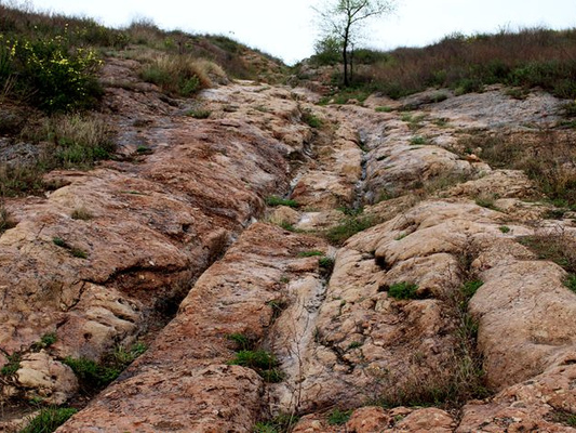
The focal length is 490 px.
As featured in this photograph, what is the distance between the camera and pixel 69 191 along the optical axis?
6452mm

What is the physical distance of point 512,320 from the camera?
12.0 ft

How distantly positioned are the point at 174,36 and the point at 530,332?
23.0 m

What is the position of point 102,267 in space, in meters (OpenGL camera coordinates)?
(-2.00, -0.55, -5.30)

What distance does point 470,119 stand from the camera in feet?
39.8

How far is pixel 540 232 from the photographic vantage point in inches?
204

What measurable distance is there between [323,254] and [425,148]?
14.3 ft

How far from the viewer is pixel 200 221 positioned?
22.7 ft

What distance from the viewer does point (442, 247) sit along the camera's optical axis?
5.11m

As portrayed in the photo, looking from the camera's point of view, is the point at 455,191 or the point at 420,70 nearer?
the point at 455,191

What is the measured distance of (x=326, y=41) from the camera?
22589 mm

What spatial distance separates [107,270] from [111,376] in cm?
136

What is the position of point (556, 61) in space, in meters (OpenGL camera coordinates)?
(7.22, 4.18, -12.97)

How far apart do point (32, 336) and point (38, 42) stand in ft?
26.5

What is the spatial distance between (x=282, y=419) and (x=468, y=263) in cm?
240

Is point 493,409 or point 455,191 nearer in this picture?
point 493,409

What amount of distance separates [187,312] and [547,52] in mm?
14071

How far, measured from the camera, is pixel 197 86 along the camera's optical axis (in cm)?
1348

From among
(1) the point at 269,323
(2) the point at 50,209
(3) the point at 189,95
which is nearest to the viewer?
(1) the point at 269,323

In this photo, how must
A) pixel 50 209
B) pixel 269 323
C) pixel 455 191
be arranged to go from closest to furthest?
pixel 269 323 → pixel 50 209 → pixel 455 191

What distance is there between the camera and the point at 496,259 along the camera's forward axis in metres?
4.67

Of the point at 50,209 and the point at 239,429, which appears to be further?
the point at 50,209

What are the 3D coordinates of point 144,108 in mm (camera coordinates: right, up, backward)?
(-3189, 2388, -10898)
